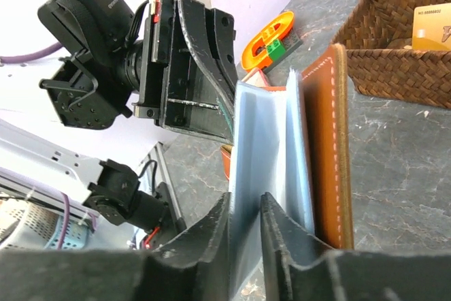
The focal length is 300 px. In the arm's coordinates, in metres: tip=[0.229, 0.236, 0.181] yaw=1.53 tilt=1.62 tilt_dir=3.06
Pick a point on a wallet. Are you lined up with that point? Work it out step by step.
Wallet: pixel (334, 206)
Spot straight below the gripper: (379, 290)
Error right in the image ≈ 0.045 m, ignoring height (the point only appears left of the landing spot because of the viewpoint)
Error up in the image ≈ -0.025 m, ignoring height (the point only appears above the landing spot because of the viewpoint)
Image right, in the arm's axes = (cos(yaw), sin(yaw)) = (cos(1.53), sin(1.53)) = (0.041, 0.999)
Image up, in the arm's axes = (-sin(yaw), cos(yaw)) = (-0.999, 0.041)
Move = error right × image right + error up × image up = 0.045 × (0.041, 0.999) + (-0.025) × (-0.999, 0.041) = (0.027, 0.044) m
New position = tip + move = (0.229, 0.236) + (0.027, 0.044) = (0.256, 0.280) m
Distance to move = √(0.027² + 0.044²) = 0.052 m
Lined up (within 0.02 m)? 0.052 ≥ 0.02, so no
